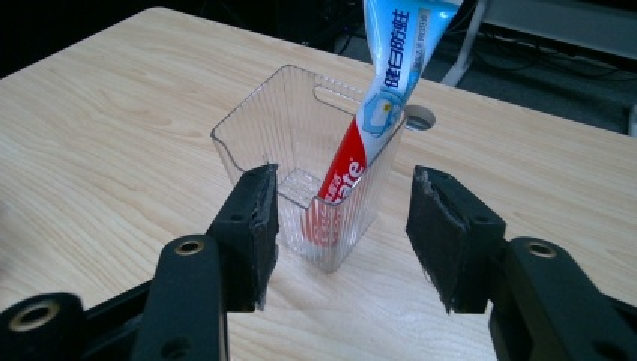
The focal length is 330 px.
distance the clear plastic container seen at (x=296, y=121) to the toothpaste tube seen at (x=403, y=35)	136 mm.
